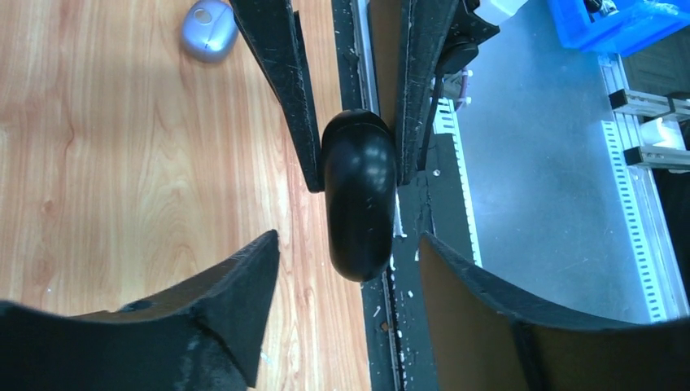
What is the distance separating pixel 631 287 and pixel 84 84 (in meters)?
0.76

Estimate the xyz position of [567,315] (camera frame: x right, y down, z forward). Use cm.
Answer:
(4.4, 2.4, 7.1)

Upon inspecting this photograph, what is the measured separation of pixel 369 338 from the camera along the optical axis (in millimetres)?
361

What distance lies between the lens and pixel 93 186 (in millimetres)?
286

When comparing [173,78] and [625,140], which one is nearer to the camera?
[173,78]

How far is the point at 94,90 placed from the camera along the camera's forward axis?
300mm

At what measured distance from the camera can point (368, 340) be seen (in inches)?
14.20

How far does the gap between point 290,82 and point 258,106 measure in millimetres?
282

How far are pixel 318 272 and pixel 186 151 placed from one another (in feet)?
0.55

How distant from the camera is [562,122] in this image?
1.868ft

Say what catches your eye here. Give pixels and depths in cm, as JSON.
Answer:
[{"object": "black charging case", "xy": [359, 191], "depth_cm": 10.7}]

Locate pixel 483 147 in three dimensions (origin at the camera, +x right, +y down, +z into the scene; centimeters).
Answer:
(18.1, -7.0, 48.1)

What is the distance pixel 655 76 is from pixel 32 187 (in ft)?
3.44

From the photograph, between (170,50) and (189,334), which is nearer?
(189,334)

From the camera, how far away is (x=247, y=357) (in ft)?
0.34

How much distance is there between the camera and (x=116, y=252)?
283 millimetres

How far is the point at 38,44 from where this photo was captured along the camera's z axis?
0.953 feet
